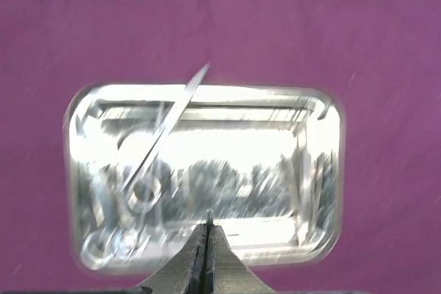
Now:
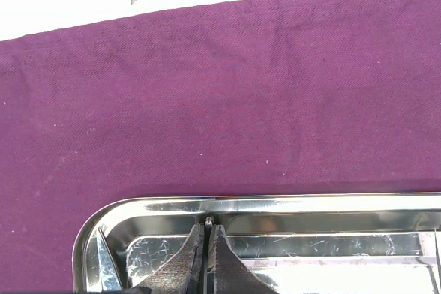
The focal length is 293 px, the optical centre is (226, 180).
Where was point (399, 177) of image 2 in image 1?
[260, 83]
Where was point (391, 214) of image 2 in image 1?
[255, 102]
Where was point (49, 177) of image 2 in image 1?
[56, 60]
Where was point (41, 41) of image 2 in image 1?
out of view
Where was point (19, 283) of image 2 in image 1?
[27, 128]
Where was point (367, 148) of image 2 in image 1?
[245, 66]
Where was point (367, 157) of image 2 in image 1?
[245, 71]
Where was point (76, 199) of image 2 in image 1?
[74, 76]
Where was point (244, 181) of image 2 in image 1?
[177, 76]
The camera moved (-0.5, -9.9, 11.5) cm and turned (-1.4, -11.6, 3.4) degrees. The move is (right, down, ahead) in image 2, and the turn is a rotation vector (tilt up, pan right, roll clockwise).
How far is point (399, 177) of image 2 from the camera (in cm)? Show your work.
Match in image 1: (260, 83)
Lens distortion: small
Without the rotation = (260, 83) rotated by (1.4, 11.6, -3.4) degrees = (316, 67)
Shift in y = 67 - 177 = -110 px
Pixels from centre = 67 - 180 = -113 px
Depth = (focal length × move down - pixels from centre × move ahead) / shift = (293 × (-9.9) - (-113) × 11.5) / (-110) = (-2900.7 - (-1299.5)) / (-110) = -1601.2 / (-110) = 14.6 cm
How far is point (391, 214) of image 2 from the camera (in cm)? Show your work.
Match in image 1: (255, 102)
Lens distortion: small
Without the rotation = (255, 102) rotated by (1.4, 11.6, -3.4) degrees = (312, 87)
Shift in y = 87 - 214 = -127 px
Pixels from centre = 87 - 180 = -93 px
Depth = (focal length × move down - pixels from centre × move ahead) / shift = (293 × (-9.9) - (-93) × 11.5) / (-127) = (-2900.7 - (-1069.5)) / (-127) = -1831.2 / (-127) = 14.4 cm
